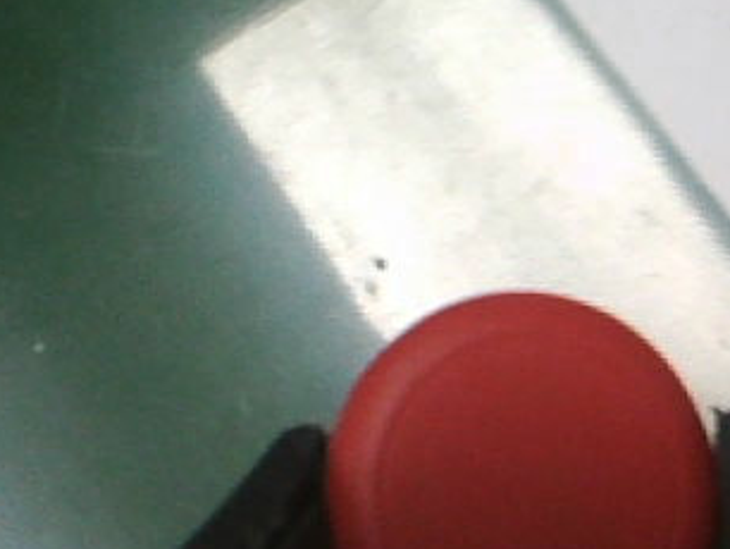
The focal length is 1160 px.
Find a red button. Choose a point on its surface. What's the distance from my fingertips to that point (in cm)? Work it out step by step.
Where the fingertips would meet: pixel (535, 512), depth ≈ 11.7 cm
Red button: pixel (523, 483), depth ≈ 10.3 cm
Ahead = object depth - fingertip depth = 10.3 - 11.7 = -1.4 cm
Right of the fingertips ≈ -0.1 cm
Down from the fingertips ≈ -0.6 cm
Straight-line distance = √(ahead² + right² + down²) = √((-1.4)² + (-0.1)² + (-0.6)²) = 1.5 cm
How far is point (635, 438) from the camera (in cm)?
10.6
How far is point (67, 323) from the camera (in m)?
0.221
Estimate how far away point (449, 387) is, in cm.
10.7
